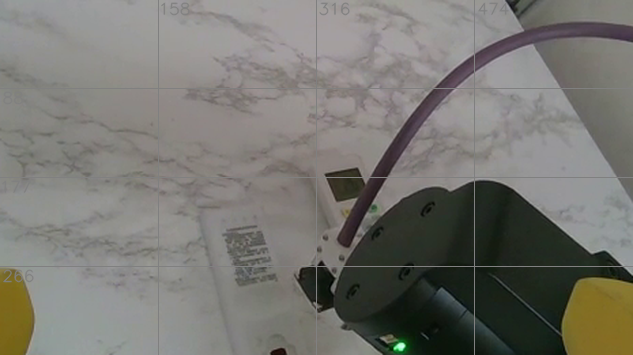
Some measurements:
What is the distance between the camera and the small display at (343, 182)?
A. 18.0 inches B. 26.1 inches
A

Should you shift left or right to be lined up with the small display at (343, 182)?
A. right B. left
A

